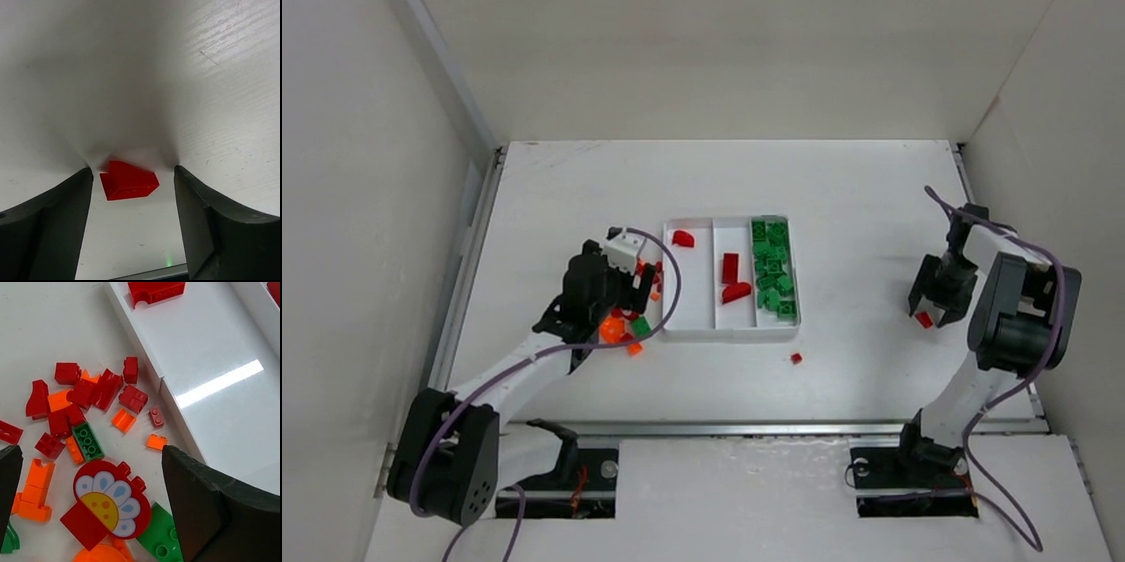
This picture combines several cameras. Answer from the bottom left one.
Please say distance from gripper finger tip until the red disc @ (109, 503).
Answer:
around 6.4 centimeters
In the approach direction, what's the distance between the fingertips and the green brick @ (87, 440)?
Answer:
around 5.6 centimeters
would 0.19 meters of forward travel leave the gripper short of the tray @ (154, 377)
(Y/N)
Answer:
N
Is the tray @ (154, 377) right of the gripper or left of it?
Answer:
right
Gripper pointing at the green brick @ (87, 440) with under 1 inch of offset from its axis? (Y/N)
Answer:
N
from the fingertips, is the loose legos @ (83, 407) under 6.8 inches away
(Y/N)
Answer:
Y
